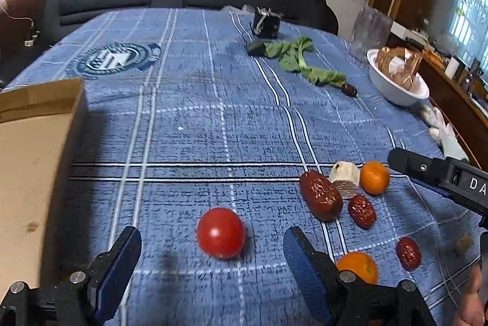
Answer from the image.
What's the actual width across the cherry tomato (cm)?
Answer: approximately 2.8 cm
please estimate depth for the cherry tomato
[cm]
Answer: approximately 12.9 cm
hey which is further back, the shallow cardboard tray or the white bowl
Answer: the white bowl
